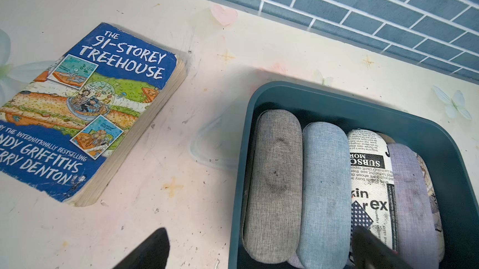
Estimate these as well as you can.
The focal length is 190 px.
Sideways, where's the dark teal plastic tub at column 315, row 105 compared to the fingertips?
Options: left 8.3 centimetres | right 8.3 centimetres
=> right 8.3 centimetres
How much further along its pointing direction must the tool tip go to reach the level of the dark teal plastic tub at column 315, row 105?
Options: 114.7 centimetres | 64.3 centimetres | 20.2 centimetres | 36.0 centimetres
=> 20.2 centimetres
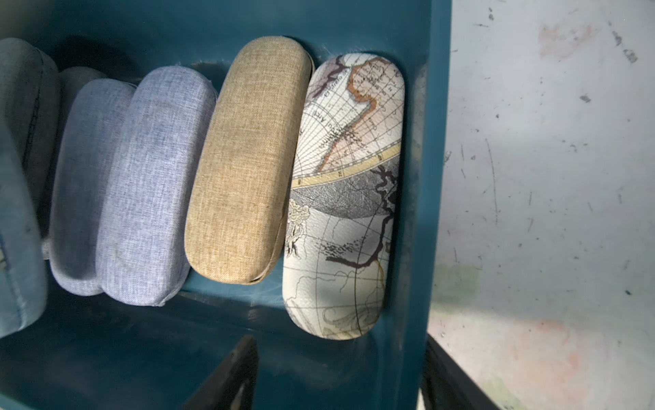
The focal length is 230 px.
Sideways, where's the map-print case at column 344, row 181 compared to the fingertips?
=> right 0.8 centimetres
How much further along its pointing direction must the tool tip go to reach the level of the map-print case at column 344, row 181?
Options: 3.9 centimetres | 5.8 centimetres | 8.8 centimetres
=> 5.8 centimetres
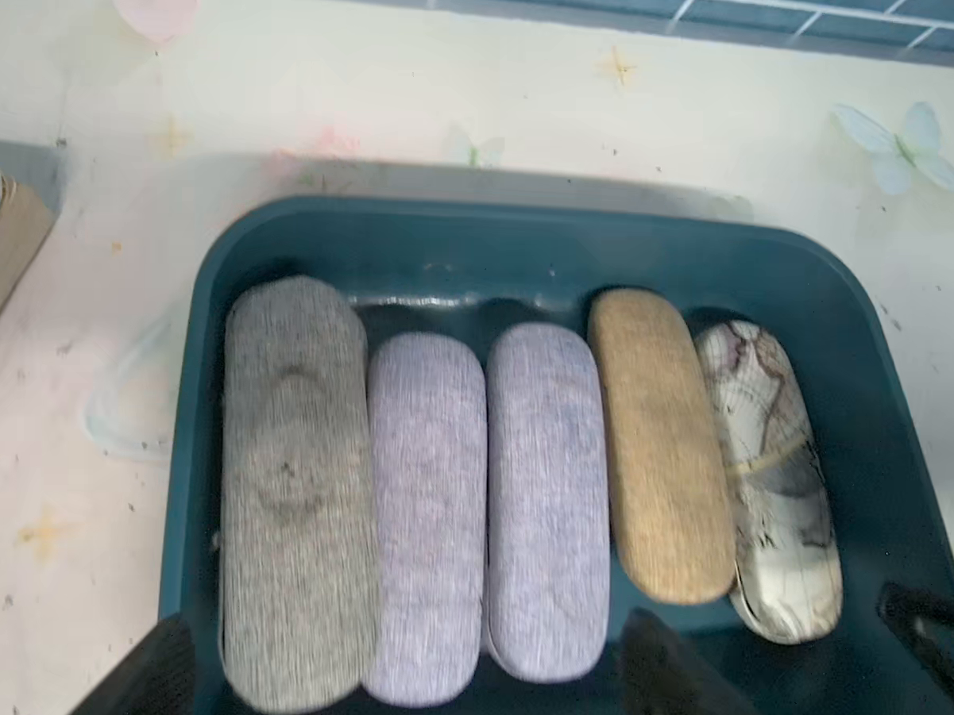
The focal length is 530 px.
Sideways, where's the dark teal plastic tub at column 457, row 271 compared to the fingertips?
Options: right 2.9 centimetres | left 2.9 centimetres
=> right 2.9 centimetres
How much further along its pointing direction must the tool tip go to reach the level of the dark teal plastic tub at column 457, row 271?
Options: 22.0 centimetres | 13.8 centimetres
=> 22.0 centimetres
